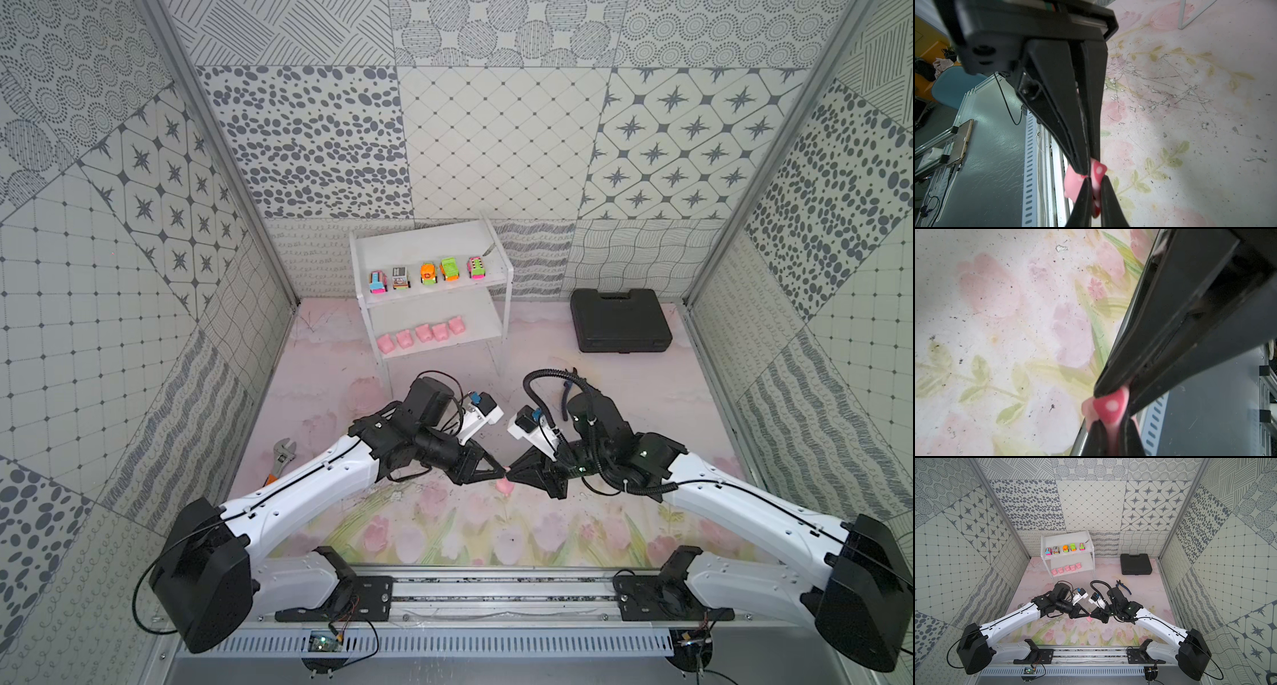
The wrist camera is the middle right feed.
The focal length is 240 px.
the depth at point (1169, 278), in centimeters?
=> Estimated at 8.3 centimetres.
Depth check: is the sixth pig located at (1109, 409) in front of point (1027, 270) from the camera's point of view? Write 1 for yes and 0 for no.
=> 1
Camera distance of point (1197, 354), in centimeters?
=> Somewhere near 8.9 centimetres.
